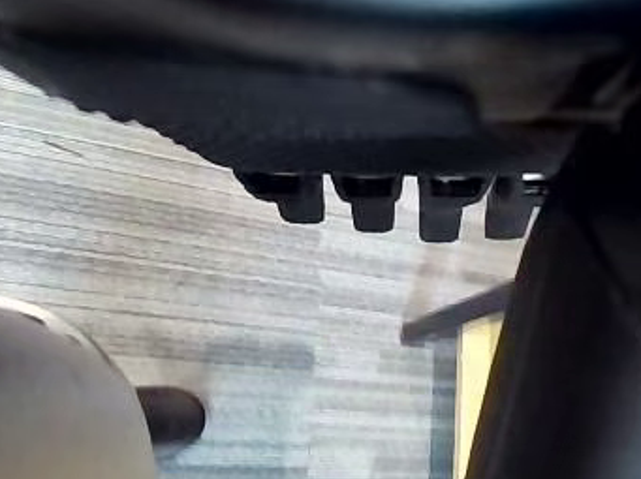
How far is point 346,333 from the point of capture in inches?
22.56

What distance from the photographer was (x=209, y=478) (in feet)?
1.696

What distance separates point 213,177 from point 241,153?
20.61 inches

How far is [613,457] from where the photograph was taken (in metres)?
0.042

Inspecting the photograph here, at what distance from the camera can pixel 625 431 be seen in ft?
0.135

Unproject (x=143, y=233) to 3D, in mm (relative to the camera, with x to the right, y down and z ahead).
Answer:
(-160, -3, 558)

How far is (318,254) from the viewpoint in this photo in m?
0.585

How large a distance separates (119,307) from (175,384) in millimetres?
86

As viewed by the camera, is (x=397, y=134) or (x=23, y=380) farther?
(x=23, y=380)

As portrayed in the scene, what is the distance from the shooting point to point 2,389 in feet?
0.454

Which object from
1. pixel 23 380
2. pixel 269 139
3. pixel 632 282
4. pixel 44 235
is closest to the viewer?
pixel 632 282

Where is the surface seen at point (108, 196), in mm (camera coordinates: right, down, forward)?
(-190, -36, 560)

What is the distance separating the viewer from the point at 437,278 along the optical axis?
0.606 m

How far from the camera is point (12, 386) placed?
142 millimetres

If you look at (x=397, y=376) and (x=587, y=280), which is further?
(x=397, y=376)

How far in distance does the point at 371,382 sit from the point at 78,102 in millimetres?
531

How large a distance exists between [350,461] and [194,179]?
317 mm

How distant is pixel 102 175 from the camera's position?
1.848 ft

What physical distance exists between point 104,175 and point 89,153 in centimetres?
2.4

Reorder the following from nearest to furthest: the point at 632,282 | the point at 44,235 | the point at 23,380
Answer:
1. the point at 632,282
2. the point at 23,380
3. the point at 44,235

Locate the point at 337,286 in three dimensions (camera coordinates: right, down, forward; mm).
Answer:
(18, 49, 583)

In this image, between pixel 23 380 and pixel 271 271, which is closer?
pixel 23 380

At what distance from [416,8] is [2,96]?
59.6 cm
